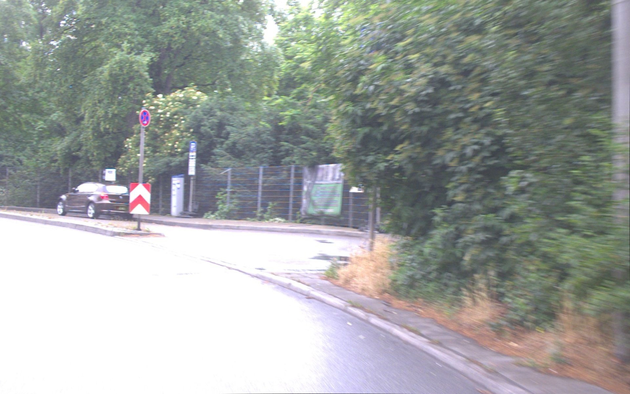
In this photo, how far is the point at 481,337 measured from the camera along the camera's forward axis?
33.2 feet

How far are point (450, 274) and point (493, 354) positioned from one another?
3002 mm

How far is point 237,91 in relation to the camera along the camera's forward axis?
56163mm

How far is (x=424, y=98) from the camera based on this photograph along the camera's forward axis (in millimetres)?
11560

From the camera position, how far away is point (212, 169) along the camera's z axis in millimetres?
45518

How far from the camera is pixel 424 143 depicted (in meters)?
12.0

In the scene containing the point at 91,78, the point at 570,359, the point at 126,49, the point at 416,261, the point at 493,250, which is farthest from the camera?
the point at 91,78

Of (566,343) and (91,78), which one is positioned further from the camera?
(91,78)

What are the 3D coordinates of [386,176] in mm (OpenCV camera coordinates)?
(844, -184, 12895)

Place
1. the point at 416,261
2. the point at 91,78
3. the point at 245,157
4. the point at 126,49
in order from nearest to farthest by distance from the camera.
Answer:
the point at 416,261 < the point at 245,157 < the point at 126,49 < the point at 91,78

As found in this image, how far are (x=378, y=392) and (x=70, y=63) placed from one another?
46404 mm

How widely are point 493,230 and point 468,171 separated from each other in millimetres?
658

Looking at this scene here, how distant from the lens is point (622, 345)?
7.90 m

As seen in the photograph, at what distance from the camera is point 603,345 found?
8052 millimetres

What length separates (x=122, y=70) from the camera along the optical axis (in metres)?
47.3

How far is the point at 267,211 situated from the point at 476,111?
28.1m

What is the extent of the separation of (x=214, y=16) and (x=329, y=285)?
35825 mm

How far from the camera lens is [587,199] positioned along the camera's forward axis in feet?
28.5

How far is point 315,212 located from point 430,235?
882 inches

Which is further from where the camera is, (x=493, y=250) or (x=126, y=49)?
(x=126, y=49)

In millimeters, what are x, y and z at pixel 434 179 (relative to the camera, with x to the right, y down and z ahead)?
(1321, -144, 12240)

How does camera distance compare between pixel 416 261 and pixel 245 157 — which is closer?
pixel 416 261

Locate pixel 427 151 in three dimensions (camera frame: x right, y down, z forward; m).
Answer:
(1.22, -0.43, 11.97)
